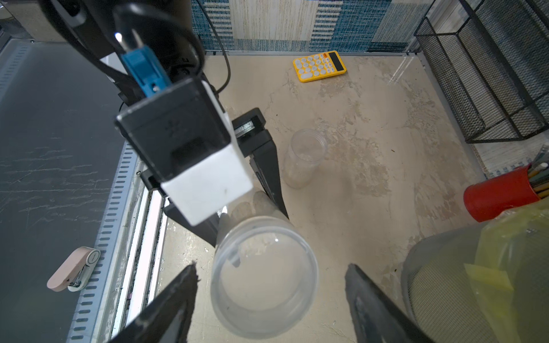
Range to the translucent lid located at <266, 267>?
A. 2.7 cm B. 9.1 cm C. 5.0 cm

B.

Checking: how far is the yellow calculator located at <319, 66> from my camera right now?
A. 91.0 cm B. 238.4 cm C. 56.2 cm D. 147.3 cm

C.

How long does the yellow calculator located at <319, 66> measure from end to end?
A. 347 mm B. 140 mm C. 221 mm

B.

